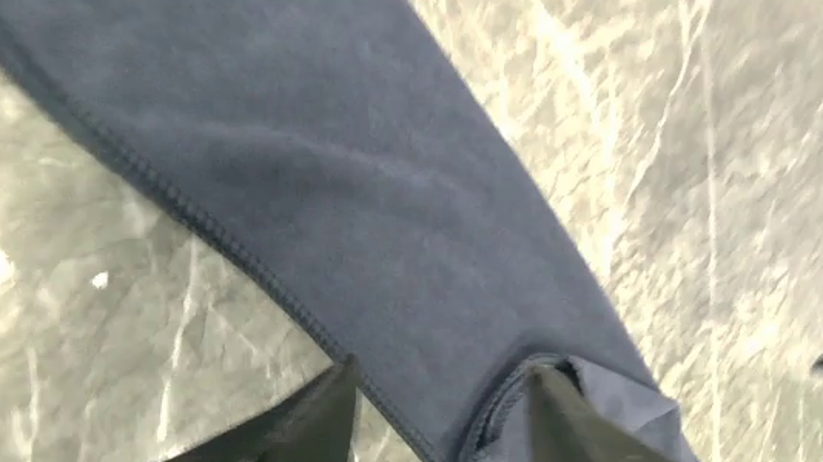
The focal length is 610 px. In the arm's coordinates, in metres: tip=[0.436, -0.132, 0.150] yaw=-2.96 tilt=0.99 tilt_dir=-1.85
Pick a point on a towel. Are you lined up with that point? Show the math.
Towel: at (329, 130)
Where the gripper would land if it went straight down: (277, 333)
Offset right in the picture ≈ 0.022 m
Offset up in the picture ≈ 0.090 m
Picture right, in the arm's axes = (cos(yaw), sin(yaw)) = (cos(-2.96), sin(-2.96)) = (-0.984, -0.181)
Picture up, in the arm's axes = (-sin(yaw), cos(yaw)) = (0.181, -0.984)
Move = offset right * picture right + offset up * picture up = 0.022 * (-0.984, -0.181) + 0.090 * (0.181, -0.984) = (-0.005, -0.093) m
Goal = tip + move = (0.436, -0.132) + (-0.005, -0.093) = (0.431, -0.225) m
Distance to move = sqrt((-0.005)^2 + (-0.093)^2) = 0.093 m
Lined up (within 0.02 m)? 0.093 >= 0.02, so no
